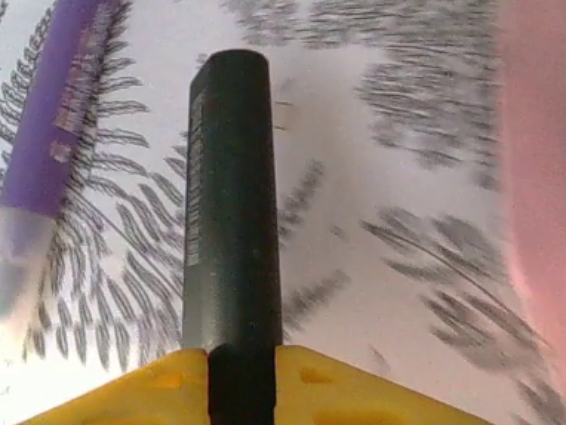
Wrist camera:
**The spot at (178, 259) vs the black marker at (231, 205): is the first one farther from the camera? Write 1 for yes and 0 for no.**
1

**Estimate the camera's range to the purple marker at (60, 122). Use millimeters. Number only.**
142

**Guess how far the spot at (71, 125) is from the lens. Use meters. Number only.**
0.144

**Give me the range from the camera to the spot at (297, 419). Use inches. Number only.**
2.8

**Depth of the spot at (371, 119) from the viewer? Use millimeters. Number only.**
149

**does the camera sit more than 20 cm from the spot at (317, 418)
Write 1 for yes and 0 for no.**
0

